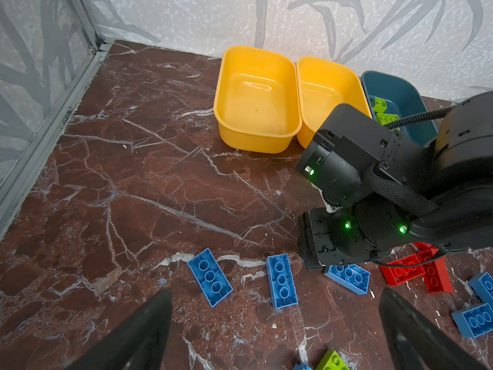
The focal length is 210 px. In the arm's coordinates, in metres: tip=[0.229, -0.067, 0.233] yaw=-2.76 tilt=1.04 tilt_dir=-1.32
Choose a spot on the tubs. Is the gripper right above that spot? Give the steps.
Tubs: at (255, 141)
Spot straight below the gripper: (237, 318)
Offset right in the picture ≈ 0.009 m
Offset up in the picture ≈ 0.255 m
Picture right, in the arm's axes = (cos(yaw), sin(yaw)) = (cos(-2.76), sin(-2.76)) = (-0.928, -0.372)
Picture up, in the arm's axes = (-sin(yaw), cos(yaw)) = (0.372, -0.928)
Move = offset right · picture right + offset up · picture up = 0.009 · (-0.928, -0.372) + 0.255 · (0.372, -0.928) = (0.087, -0.240) m
Goal = tip + move = (0.229, -0.067) + (0.087, -0.240) = (0.316, -0.307) m
Length of the move = √(0.087² + (-0.240)²) = 0.255 m
Lined up (within 0.02 m)? 0.255 ≥ 0.02, so no
